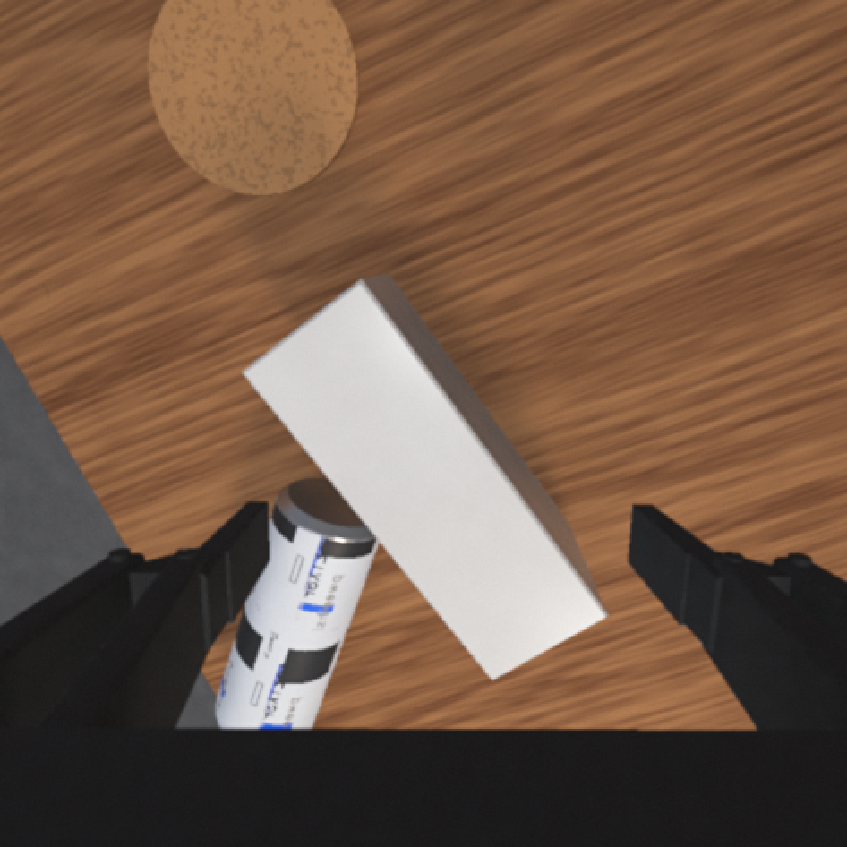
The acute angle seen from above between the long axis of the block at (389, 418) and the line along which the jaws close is 53 degrees.
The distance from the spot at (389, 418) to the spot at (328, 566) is 0.089 metres.
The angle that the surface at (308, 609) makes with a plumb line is 77 degrees.
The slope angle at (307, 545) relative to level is 8 degrees.
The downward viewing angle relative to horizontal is 74 degrees.
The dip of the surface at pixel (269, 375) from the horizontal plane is 0 degrees.
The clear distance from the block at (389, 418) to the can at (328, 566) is 0.016 metres.
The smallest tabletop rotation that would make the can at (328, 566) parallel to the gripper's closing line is 71 degrees.
